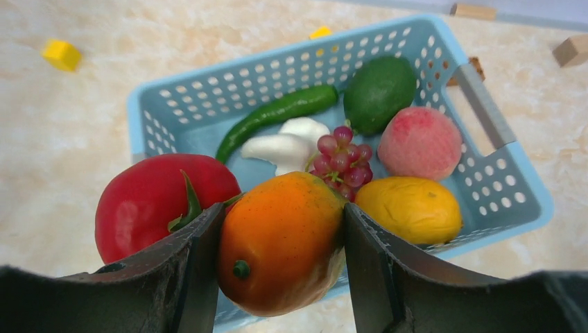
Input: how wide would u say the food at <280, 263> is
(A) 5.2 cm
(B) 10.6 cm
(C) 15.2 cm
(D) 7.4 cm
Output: (A) 5.2 cm
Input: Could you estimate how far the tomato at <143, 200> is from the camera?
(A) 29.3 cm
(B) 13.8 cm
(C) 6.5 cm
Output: (B) 13.8 cm
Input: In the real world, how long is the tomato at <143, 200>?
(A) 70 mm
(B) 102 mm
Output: (A) 70 mm
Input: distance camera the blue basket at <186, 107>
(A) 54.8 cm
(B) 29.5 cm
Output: (B) 29.5 cm
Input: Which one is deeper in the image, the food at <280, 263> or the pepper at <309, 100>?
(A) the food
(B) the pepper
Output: (B) the pepper
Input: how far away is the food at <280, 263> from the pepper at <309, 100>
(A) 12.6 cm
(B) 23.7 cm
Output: (B) 23.7 cm
